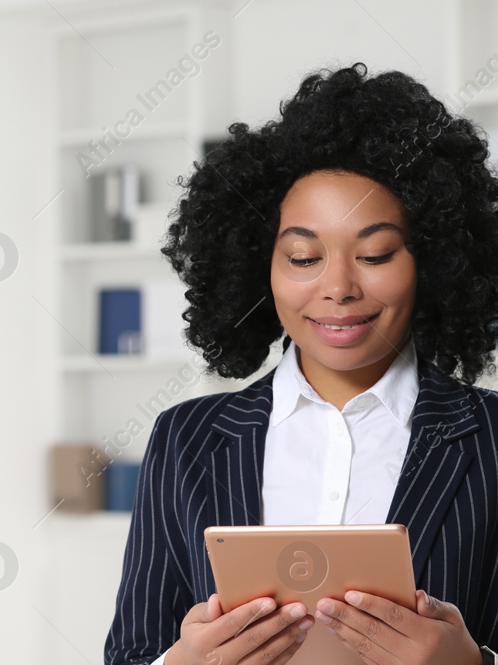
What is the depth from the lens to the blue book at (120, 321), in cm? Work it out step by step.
Edge pixels: (121, 288), (120, 354)
Actual size across the view ≈ 29.7 cm
Apparent size = √((121 - 120)² + (354 - 288)²) = 66 px
Focal length ≈ 1300 px
Depth = focal length · actual size / apparent size = 1300 · 29.7 / 66 = 585.0 cm
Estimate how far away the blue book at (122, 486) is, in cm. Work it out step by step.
Edge pixels: (122, 461), (122, 511)
Actual size across the view ≈ 22.3 cm
Apparent size = 511 - 461 = 50 px
Depth = focal length · actual size / apparent size = 1300 · 22.3 / 50 = 579.8 cm
